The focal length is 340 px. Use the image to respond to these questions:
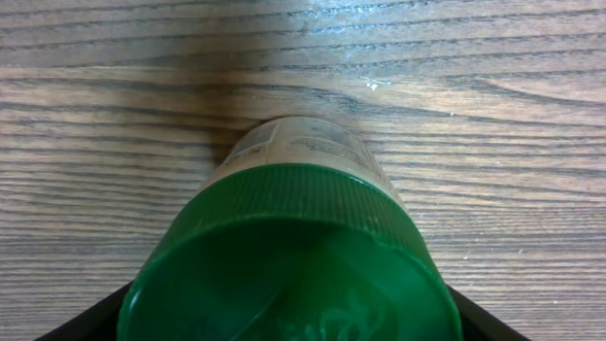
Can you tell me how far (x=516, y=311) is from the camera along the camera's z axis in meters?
0.19

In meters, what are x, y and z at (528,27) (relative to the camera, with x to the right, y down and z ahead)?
(0.087, -0.055, 0.130)

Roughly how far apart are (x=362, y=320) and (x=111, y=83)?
0.391 feet

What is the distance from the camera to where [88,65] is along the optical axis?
12.0cm

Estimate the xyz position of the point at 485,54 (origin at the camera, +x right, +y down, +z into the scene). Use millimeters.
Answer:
(72, -46, 132)

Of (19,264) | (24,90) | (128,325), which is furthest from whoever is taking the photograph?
(19,264)

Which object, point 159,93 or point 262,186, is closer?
point 262,186

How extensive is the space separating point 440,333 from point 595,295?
0.605 feet

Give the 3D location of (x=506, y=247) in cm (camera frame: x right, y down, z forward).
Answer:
(10.2, 3.9, 16.9)

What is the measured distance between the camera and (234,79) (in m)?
0.13

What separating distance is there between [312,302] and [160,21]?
109 millimetres

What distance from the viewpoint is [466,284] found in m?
0.18

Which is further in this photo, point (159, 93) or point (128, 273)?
point (128, 273)

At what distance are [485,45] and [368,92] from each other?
0.160ft

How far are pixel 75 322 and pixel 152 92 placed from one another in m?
0.09

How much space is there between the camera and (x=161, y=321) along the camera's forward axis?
0.198 feet

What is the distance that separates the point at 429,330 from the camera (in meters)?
0.07

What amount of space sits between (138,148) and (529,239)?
188 millimetres

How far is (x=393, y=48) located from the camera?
5.05 inches

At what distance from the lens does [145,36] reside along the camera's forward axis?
0.389ft

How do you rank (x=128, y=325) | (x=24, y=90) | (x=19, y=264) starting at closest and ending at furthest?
(x=128, y=325) < (x=24, y=90) < (x=19, y=264)

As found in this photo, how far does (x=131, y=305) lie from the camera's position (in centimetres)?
6.0
